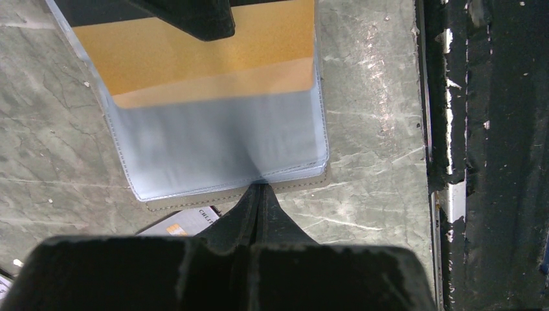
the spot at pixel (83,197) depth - 155mm.
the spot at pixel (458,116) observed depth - 139mm.
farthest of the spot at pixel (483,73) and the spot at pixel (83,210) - The spot at pixel (83,210).
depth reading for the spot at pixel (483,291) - 201mm.
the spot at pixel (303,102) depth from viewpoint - 123mm.
